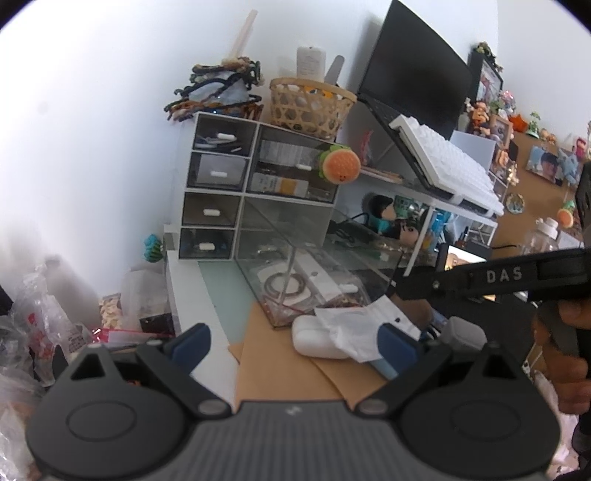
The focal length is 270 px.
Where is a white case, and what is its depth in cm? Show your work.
Position in the image: (314, 340)
Endpoints: (301, 355), (328, 332)
Size in the image = √((328 − 301)² + (355 − 332)²) = 35 px
Physical size ≈ 3.0 cm
Depth = focal length × physical size / size in the image = 270 × 3.0 / 35 = 23.1 cm
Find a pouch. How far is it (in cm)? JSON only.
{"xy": [355, 329], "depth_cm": 23.0}
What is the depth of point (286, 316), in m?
0.254
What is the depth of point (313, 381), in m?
0.205
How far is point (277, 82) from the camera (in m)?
0.292
